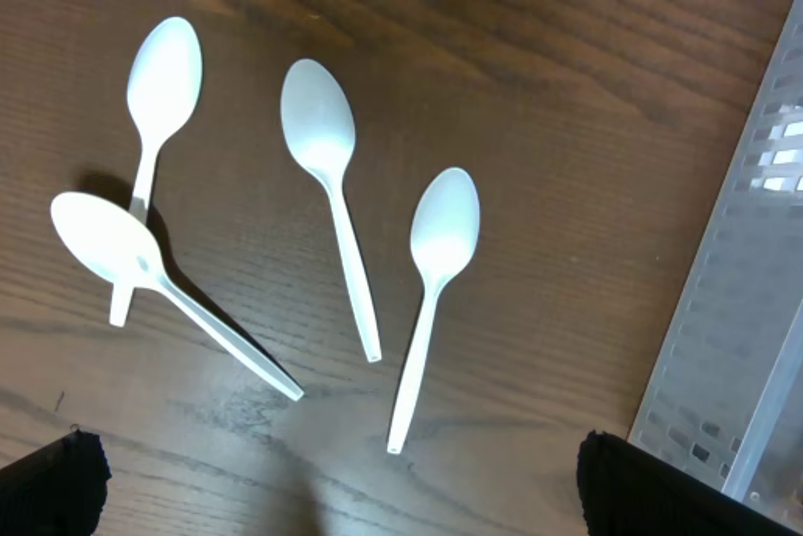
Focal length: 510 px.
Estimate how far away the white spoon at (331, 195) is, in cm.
27.7
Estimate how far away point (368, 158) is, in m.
0.274
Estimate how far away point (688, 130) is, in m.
0.274
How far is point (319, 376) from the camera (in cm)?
29.5
